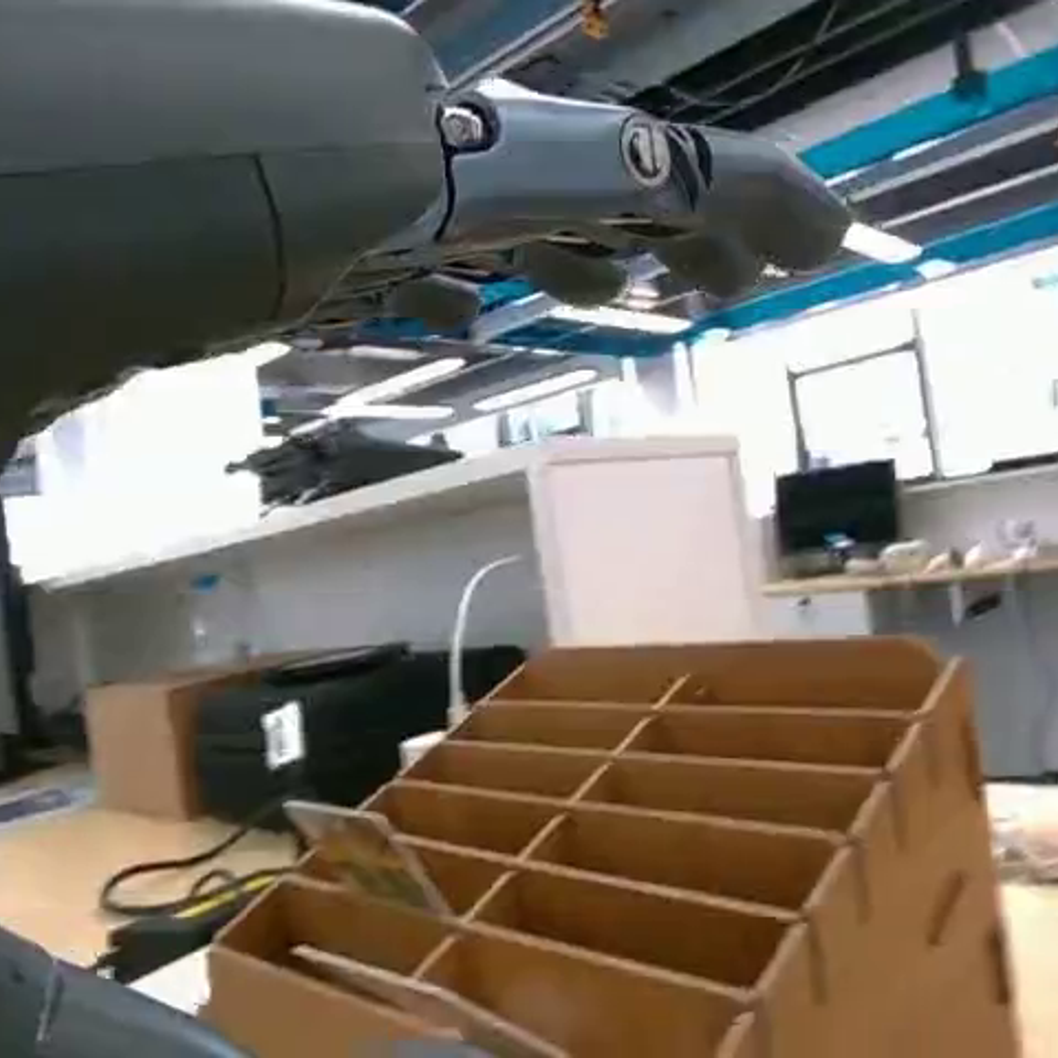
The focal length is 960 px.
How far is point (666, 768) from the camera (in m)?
0.29
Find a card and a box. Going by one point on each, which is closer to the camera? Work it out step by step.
Card: at (362, 847), depth ≈ 28.8 cm
Box: at (708, 838), depth ≈ 25.7 cm
Comparison: 25.7 < 28.8
Closer to the camera: box
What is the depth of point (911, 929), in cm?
23.3
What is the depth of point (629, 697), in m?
0.35
